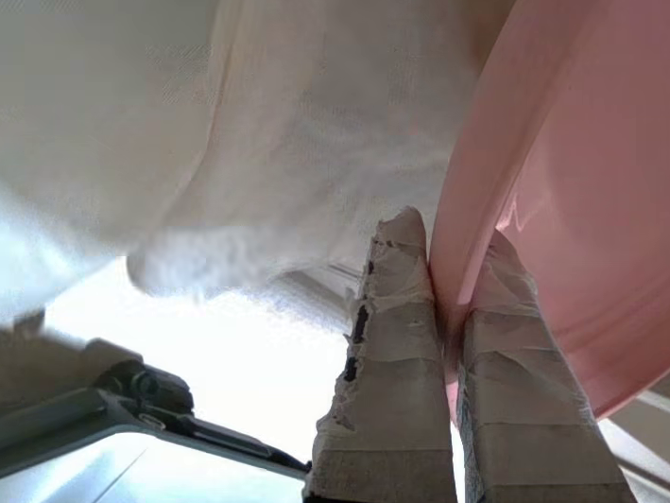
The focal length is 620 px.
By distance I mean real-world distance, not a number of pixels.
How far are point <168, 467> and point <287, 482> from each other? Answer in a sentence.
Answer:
In the real scene, point <168, 467> and point <287, 482> are separated by 10.8 cm, point to point.
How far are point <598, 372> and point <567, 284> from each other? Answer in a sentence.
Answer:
In the real scene, point <598, 372> and point <567, 284> are separated by 3.3 cm, point to point.
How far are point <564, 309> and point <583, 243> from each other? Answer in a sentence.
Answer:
In the real scene, point <564, 309> and point <583, 243> are separated by 2.2 cm, point to point.
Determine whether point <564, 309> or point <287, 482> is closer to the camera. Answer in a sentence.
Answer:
Between point <564, 309> and point <287, 482>, the one that comes first in depth is point <564, 309>.
